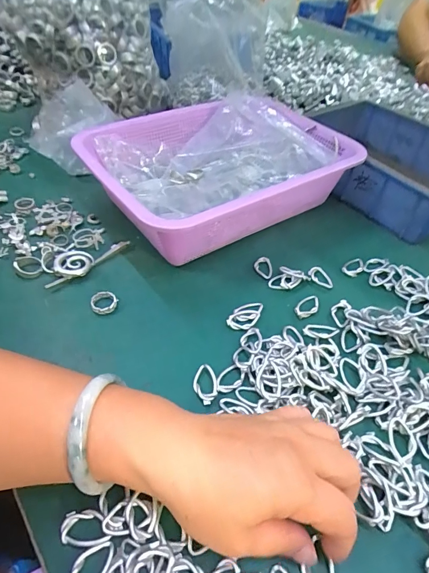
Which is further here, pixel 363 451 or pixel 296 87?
pixel 296 87

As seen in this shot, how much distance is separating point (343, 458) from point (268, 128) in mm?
383

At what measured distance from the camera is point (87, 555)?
0.716ft

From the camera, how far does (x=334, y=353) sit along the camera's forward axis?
324 mm

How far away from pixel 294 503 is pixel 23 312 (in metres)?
0.28

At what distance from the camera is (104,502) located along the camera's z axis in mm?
239

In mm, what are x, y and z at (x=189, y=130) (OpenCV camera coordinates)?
(-34, -212, 499)

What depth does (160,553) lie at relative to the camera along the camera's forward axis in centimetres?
21.6

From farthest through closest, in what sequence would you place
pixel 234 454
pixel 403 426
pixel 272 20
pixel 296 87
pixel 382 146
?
pixel 272 20 > pixel 296 87 > pixel 382 146 > pixel 403 426 > pixel 234 454

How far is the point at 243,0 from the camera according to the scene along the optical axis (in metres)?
0.54

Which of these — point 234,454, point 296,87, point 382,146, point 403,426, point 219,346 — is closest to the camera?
point 234,454

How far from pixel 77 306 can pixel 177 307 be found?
95 mm

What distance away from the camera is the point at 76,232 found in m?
0.42

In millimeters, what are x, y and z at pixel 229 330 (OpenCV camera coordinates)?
(14, 41, 342)

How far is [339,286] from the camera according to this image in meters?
0.40

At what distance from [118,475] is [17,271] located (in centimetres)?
25.5

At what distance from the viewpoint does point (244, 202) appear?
0.35 meters

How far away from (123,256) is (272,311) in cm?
17.3

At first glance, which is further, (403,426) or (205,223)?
(205,223)

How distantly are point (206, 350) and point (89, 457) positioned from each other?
0.14 metres

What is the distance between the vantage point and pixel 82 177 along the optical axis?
0.51 metres

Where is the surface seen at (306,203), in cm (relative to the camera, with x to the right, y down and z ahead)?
(11.2, -10.2, 44.7)
